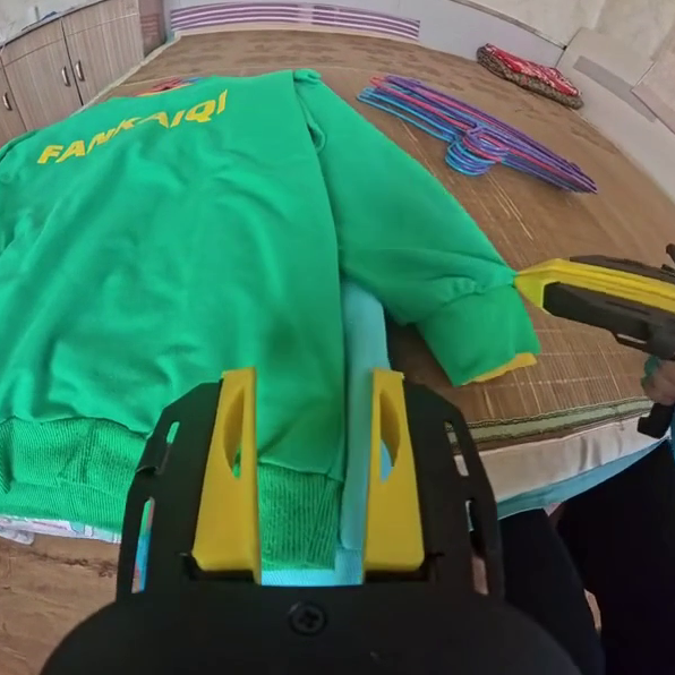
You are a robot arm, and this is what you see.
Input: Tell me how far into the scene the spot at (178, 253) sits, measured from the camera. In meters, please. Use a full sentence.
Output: From the viewpoint of this photo, the spot at (178, 253) is 0.273 meters away.
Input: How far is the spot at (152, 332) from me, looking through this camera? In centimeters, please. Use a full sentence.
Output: The spot at (152, 332) sits 22.8 centimeters from the camera.
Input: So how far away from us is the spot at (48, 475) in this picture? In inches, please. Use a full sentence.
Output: The distance from the camera to the spot at (48, 475) is 6.7 inches.
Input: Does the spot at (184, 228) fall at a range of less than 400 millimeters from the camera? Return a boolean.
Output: True
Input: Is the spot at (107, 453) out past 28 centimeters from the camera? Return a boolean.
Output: False
